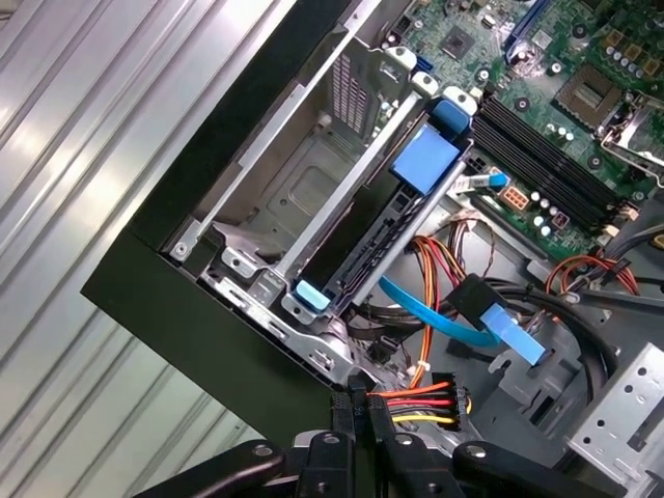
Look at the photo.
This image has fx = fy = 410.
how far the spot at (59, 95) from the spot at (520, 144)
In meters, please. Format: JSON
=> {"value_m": 0.390}
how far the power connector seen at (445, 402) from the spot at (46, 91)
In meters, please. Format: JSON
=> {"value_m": 0.401}
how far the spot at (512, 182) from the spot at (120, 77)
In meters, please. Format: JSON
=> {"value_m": 0.342}
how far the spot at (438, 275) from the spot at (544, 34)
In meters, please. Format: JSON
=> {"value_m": 0.214}
